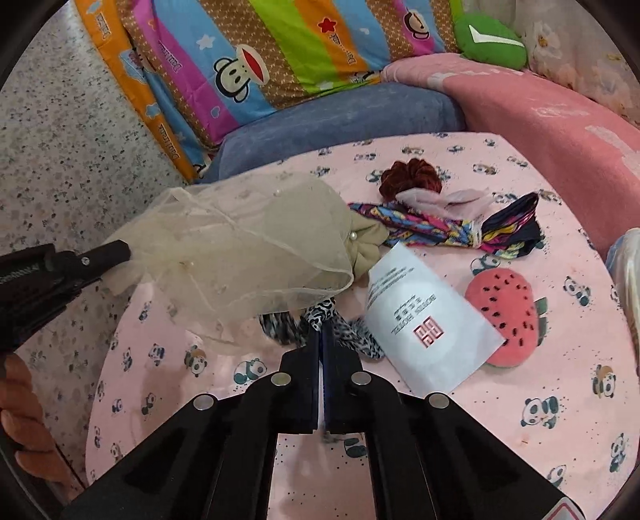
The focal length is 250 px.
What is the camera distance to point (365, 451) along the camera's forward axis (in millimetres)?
132

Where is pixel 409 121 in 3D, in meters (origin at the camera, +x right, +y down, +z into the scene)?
(0.235, -0.396, 0.554)

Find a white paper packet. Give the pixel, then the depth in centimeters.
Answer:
(428, 320), 14.2 centimeters

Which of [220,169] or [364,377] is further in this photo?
[220,169]

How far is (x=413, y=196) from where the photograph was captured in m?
0.209

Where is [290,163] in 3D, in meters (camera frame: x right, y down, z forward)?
(-0.057, -0.195, 0.428)

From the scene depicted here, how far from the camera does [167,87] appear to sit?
0.533m

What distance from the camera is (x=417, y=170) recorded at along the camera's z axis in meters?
0.261

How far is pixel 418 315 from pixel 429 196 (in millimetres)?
117

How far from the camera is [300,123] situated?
1.959ft

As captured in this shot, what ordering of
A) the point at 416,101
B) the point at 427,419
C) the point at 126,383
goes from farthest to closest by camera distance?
the point at 416,101 > the point at 126,383 > the point at 427,419

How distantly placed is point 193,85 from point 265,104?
0.283 m

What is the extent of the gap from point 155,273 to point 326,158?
0.343 meters

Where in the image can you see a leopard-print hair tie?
[352, 332]

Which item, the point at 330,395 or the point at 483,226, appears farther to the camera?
the point at 483,226

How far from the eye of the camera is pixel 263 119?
76.8 cm

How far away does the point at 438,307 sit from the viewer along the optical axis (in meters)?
0.141

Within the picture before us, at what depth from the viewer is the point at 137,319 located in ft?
0.974
